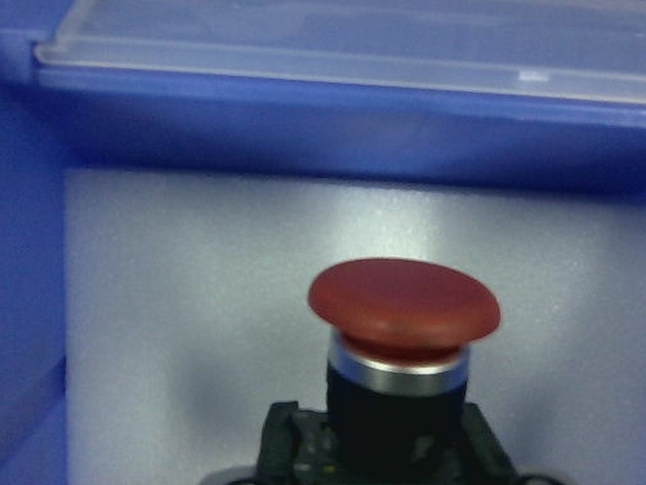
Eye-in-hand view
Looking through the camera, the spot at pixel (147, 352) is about 16.9 cm away.
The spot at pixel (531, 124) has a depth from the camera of 12.9 cm.
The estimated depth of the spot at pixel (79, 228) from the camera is 16.0 cm.
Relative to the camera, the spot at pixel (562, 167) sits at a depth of 15.0 cm.
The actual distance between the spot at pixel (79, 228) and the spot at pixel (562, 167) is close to 12.6 cm.
